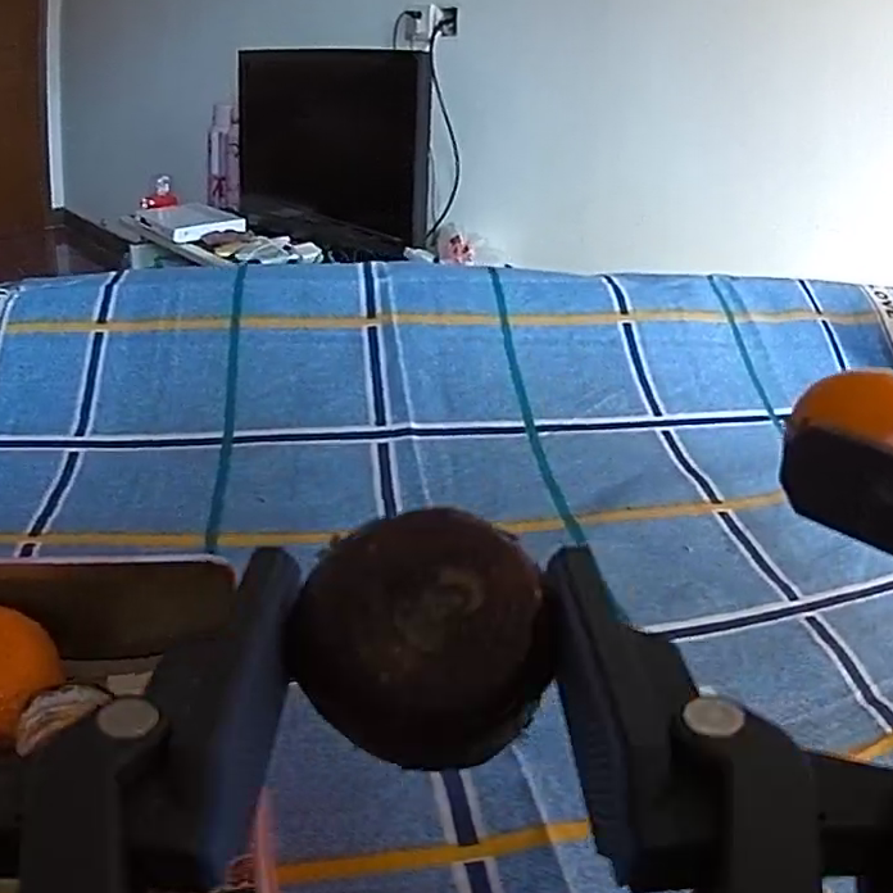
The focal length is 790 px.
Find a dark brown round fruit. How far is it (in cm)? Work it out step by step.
Location: (417, 637)
Opposite edges: (309, 578), (541, 693)
Size in pixels = sqrt((541 - 309)^2 + (693 - 578)^2) = 259 px
Physical size: about 3.6 cm
Distance from the camera = focal length * physical size / size in pixels = 790 * 3.6 / 259 = 11.0 cm
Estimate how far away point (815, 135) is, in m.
1.156
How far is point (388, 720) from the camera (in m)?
0.099
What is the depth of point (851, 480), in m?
0.128
